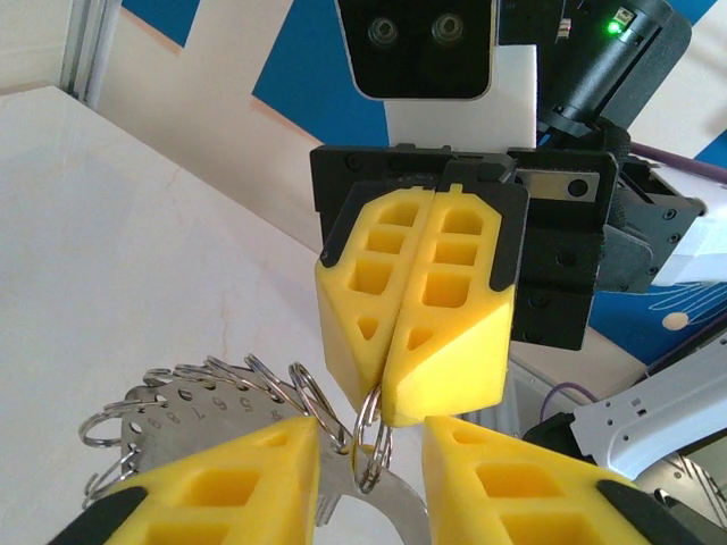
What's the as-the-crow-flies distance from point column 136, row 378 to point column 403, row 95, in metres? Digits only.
0.369
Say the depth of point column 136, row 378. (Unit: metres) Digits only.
0.395
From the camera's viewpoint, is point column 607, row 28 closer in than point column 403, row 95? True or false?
false
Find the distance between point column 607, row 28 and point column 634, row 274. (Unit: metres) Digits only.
0.119
